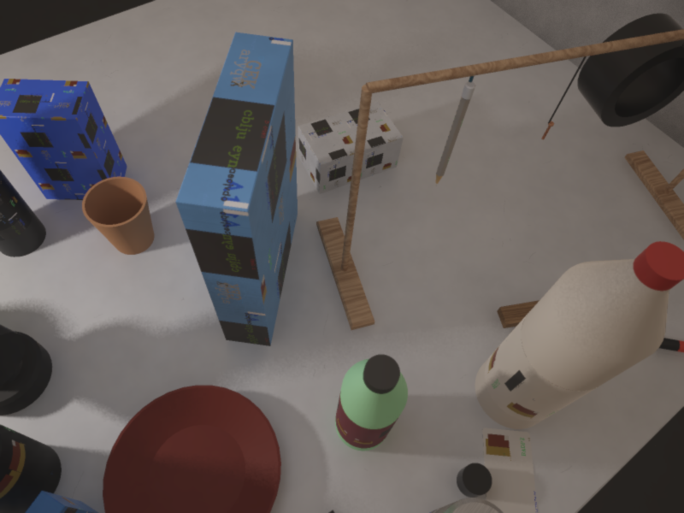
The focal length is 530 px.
Work out how far the bottle seen at column 580, row 335 is from the camera's viewpoint. Round it.
Answer: about 40 cm
Work out how far the box seen at column 337, row 147 is from the camera's viewpoint. Round it.
Answer: about 71 cm
Work out how far the point at column 14, row 486 is from the camera's viewpoint. Round it.
Answer: about 46 cm
Work out how far the point at column 627, row 278 is from the camera's viewpoint. Round it.
Answer: about 37 cm
Work out how far the point at column 525, row 407 is from the camera's viewpoint. Round it.
Answer: about 53 cm
